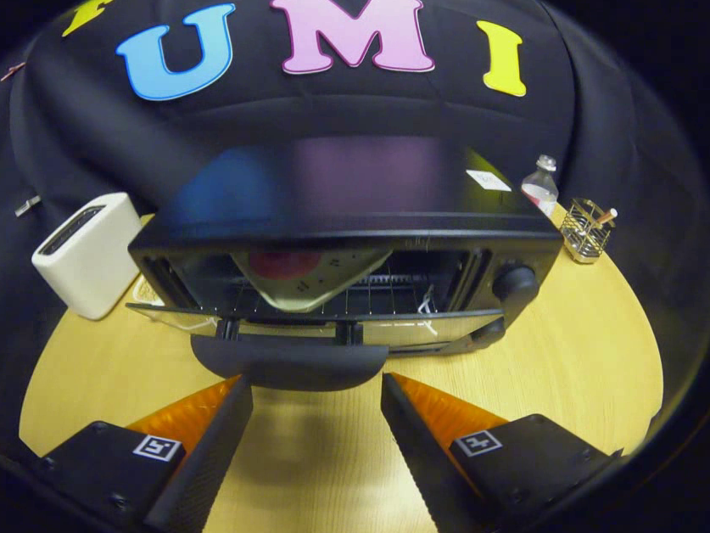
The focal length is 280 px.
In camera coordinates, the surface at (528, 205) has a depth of 7.2 inches.
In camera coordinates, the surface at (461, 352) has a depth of 11.0 inches.
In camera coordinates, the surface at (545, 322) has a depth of 11.8 inches.
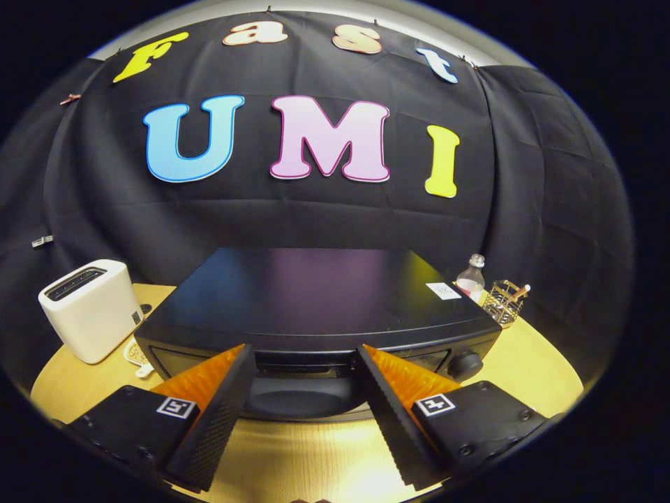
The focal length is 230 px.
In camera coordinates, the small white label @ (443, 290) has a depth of 9.3 inches.
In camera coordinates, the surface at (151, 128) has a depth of 16.2 inches.
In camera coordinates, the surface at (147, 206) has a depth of 19.3 inches.
